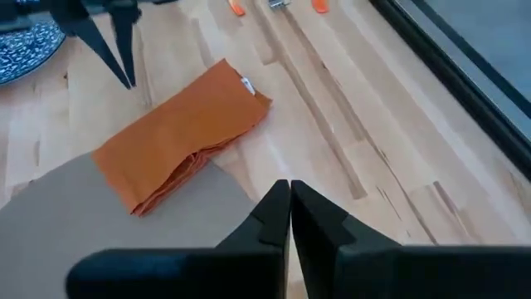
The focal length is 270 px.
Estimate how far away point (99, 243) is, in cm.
31.9
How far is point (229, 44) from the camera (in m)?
0.46
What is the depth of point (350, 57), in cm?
42.7
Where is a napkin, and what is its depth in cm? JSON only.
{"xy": [183, 132], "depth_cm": 36.9}
